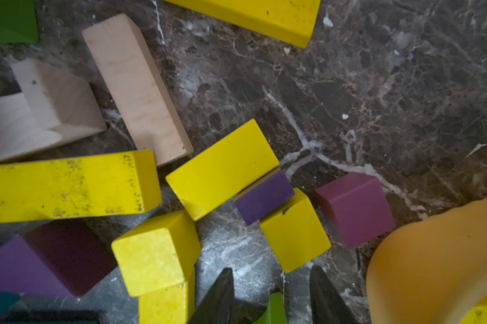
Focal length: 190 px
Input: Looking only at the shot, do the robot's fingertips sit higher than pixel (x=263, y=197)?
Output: no
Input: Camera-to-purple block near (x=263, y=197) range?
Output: approximately 100 millimetres
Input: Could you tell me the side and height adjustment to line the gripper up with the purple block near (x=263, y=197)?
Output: 5 millimetres left, then 30 millimetres up
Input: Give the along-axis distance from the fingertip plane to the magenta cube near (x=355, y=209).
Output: approximately 22 millimetres
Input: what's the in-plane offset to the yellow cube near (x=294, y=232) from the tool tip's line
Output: 12 millimetres right, then 13 millimetres up
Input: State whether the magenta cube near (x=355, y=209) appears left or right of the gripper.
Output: right
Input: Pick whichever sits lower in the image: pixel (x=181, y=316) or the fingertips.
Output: pixel (x=181, y=316)
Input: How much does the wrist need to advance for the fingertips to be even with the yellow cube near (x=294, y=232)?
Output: approximately 15 millimetres
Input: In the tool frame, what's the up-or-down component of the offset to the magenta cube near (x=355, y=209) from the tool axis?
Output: 23 millimetres up
